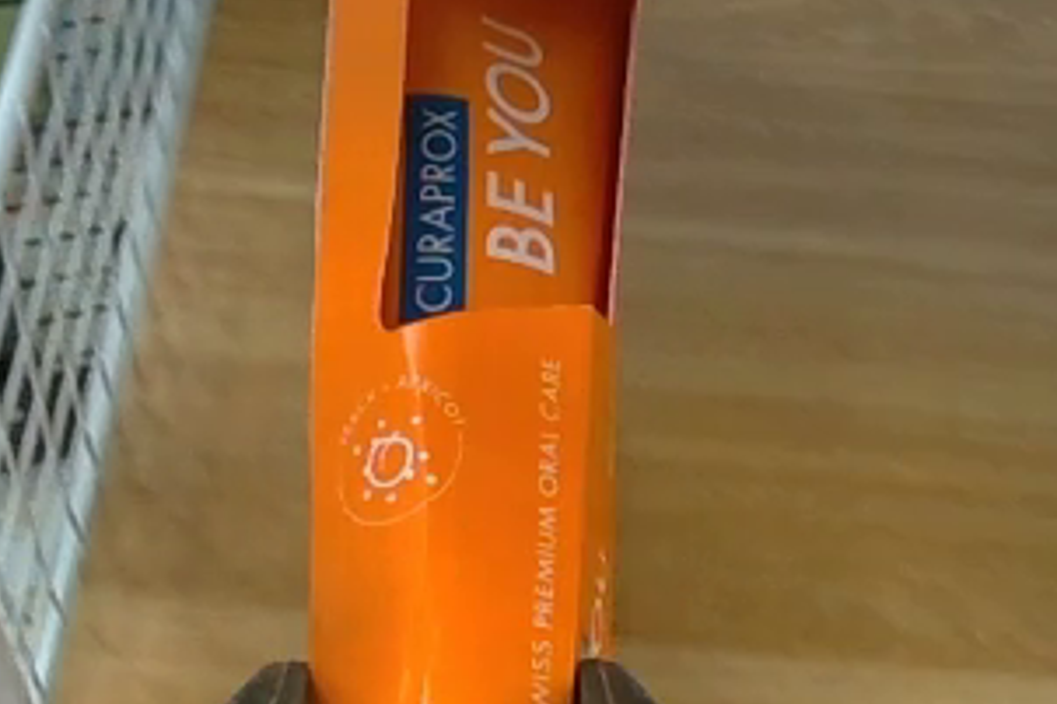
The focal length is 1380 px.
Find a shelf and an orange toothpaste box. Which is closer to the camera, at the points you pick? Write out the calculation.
Shelf: pixel (1016, 362), depth ≈ 22.6 cm
Orange toothpaste box: pixel (474, 327), depth ≈ 14.8 cm
Comparison: 14.8 < 22.6
Closer: orange toothpaste box
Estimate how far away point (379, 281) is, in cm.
14.8
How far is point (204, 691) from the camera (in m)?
0.187
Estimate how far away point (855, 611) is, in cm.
20.1
